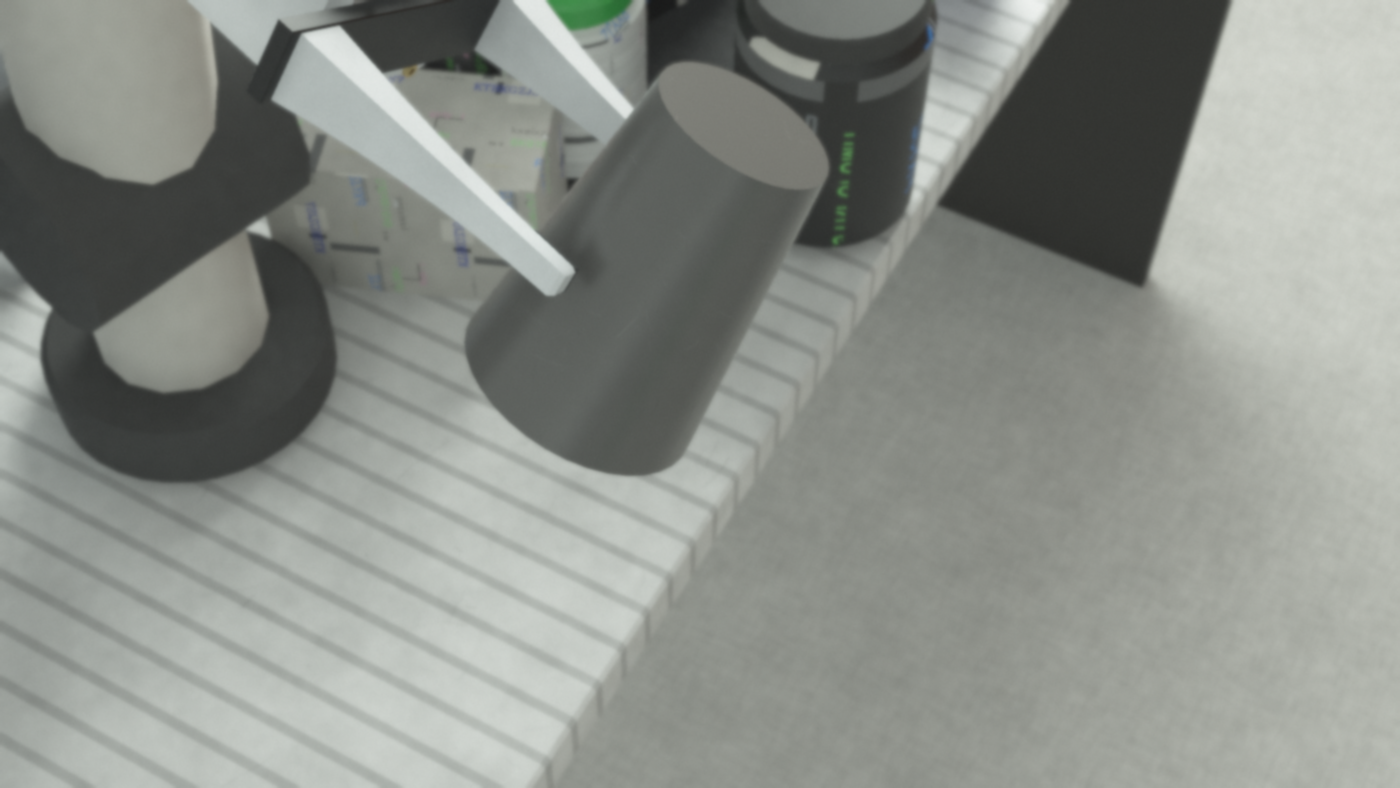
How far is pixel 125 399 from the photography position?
0.822 m

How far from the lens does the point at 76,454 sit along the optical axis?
0.848 metres

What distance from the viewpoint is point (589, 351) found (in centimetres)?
48.7

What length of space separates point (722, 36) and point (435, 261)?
22.3cm

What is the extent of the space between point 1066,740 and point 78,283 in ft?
3.592

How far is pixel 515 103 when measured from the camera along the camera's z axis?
870 mm

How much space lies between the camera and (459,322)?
2.936 feet

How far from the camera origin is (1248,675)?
5.437 feet

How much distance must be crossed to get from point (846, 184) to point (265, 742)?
13.93 inches

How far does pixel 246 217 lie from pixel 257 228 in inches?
6.55

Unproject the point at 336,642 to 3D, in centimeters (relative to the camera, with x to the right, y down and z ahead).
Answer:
(-14.9, 10.2, 79.3)

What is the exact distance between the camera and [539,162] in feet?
2.784

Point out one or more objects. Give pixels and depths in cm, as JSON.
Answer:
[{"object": "cup", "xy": [651, 274], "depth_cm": 47.5}]

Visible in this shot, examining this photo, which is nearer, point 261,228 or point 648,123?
point 648,123

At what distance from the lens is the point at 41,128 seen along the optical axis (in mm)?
699

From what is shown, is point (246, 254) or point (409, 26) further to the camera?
point (246, 254)

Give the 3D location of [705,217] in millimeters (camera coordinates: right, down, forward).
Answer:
(1, -43, 466)

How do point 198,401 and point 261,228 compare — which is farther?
point 261,228
